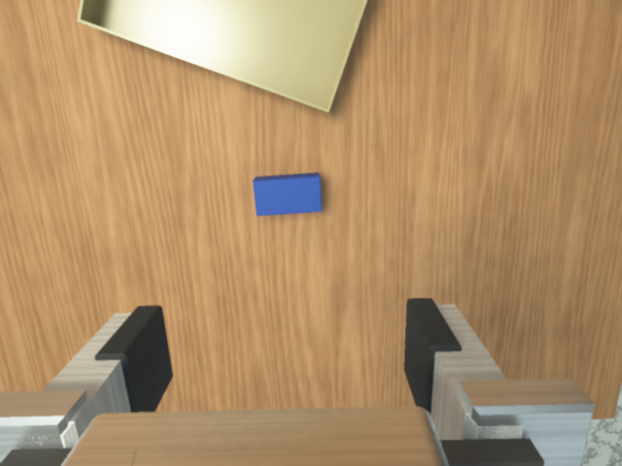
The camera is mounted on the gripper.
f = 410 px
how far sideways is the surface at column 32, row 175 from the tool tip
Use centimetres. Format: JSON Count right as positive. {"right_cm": -28.3}
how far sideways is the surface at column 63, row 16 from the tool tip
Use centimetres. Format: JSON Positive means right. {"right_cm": -22.5}
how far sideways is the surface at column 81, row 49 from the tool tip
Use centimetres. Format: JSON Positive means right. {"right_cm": -21.4}
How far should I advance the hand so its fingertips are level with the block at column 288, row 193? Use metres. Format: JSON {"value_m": 0.294}
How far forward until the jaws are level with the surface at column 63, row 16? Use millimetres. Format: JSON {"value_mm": 320}
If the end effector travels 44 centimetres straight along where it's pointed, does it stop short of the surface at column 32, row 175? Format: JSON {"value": false}
